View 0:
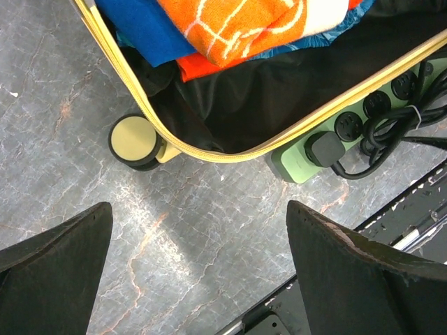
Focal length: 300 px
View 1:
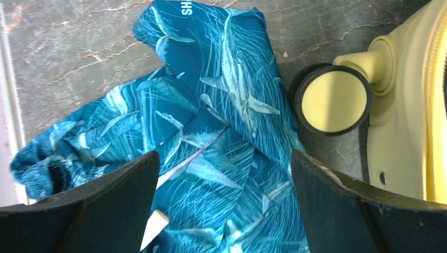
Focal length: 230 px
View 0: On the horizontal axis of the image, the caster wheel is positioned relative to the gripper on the left.
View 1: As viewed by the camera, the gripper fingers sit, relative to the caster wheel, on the left.
